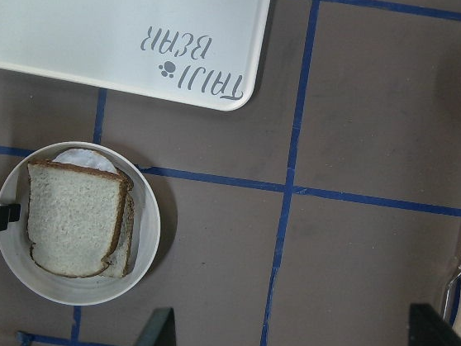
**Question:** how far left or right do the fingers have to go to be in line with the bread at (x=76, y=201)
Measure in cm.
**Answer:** 22.6 centimeters left.

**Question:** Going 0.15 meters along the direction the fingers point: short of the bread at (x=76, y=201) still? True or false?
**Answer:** True.

